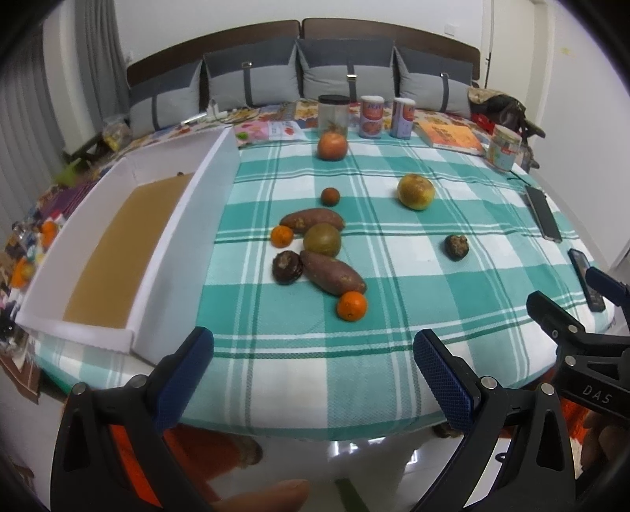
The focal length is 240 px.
How far does the camera sit from the dark shrivelled fruit at x=287, y=267? Answer in centimeters. Answer in a sentence.
The distance between the lens and the dark shrivelled fruit at x=287, y=267 is 29.2 centimeters.
Does point x=423, y=189 fall at a range of less than 20 centimeters from the camera? (Y/N)
N
I'm trying to figure out if point x=468, y=179 or the white tray at x=173, y=236 is closer to the camera. Which? Answer in a sentence.
Measured from the camera, the closer of point x=468, y=179 and the white tray at x=173, y=236 is the white tray at x=173, y=236.
Camera distance of the greenish citrus at x=322, y=239? Answer in centimeters. Answer in a sentence.
The greenish citrus at x=322, y=239 sits 29.5 centimeters from the camera.
